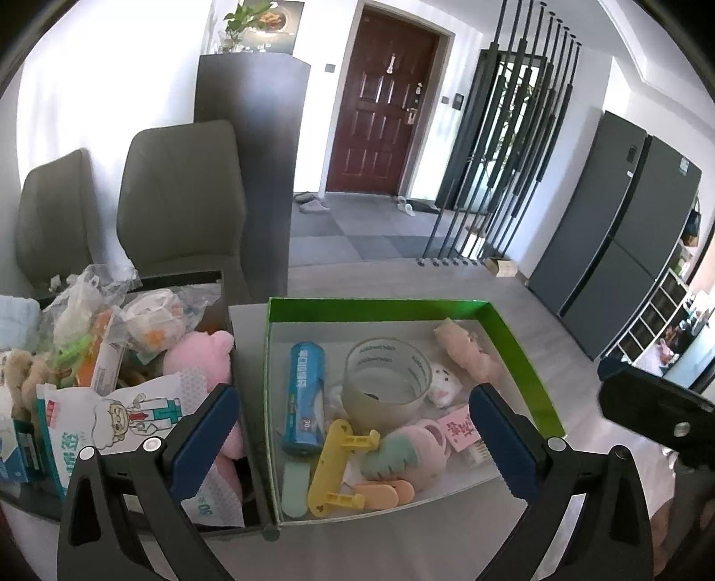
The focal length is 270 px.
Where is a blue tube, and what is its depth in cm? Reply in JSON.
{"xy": [303, 398], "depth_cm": 22.7}
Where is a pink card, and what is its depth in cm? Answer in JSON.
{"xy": [456, 429], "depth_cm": 22.7}
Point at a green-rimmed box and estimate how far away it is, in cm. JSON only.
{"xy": [376, 308], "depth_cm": 29.1}
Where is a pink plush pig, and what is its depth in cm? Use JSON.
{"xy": [201, 358], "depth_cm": 13.9}
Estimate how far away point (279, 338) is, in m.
0.266
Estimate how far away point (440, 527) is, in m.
0.180
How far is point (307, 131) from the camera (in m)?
2.057
